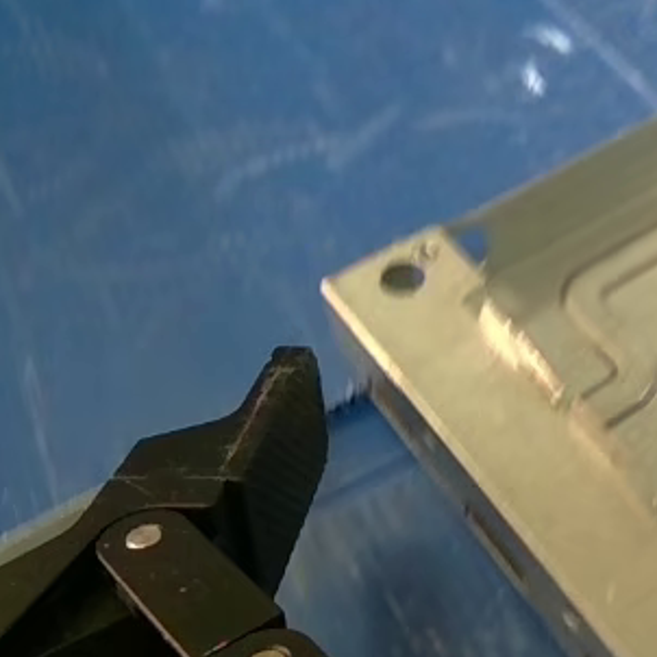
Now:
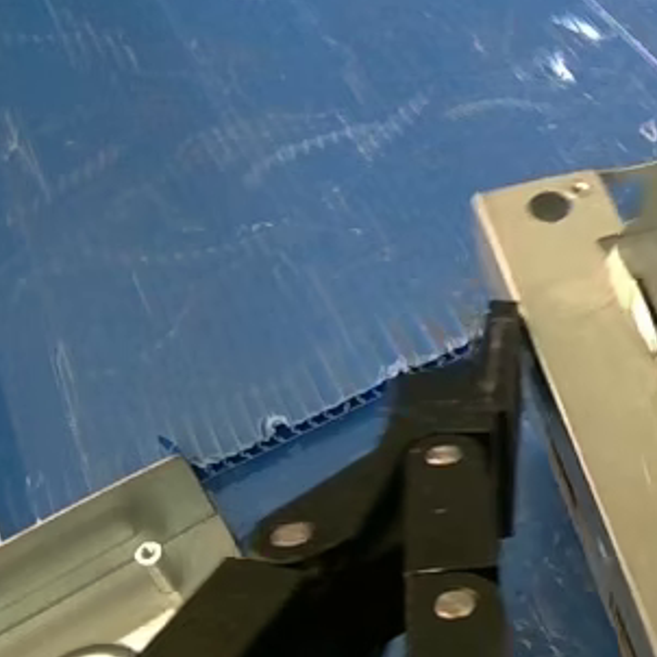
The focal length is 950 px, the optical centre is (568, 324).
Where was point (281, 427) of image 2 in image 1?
hidden
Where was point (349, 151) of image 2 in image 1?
[319, 163]
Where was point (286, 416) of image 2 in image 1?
hidden
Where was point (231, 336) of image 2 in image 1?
[199, 350]
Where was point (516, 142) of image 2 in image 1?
[486, 154]
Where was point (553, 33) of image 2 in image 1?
[524, 45]
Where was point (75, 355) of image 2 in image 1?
[42, 371]
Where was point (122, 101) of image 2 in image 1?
[92, 114]
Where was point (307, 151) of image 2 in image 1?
[277, 164]
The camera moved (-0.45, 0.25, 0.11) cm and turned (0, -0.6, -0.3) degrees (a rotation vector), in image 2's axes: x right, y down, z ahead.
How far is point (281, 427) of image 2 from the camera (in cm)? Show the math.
Same point in image 1: hidden, so can't triangulate
Depth ≈ 17.5 cm
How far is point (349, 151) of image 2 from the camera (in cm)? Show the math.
Same point in image 1: (319, 163)
Lens distortion: small
Corrected for the turn = (319, 163) rotated by (0, 0.6, 0.3) degrees = (330, 162)
Disparity in x = 330 − 349 = -19 px
Pixels from centre = 330 − 568 = -238 px
Depth = (focal length × move right − pixels from centre × move ahead) / disparity = (950 × (-0.45) − (-238) × 0.11) / (-19) = (-427.5 − (-26.18)) / (-19) = -401.32 / (-19) = 21.1 cm
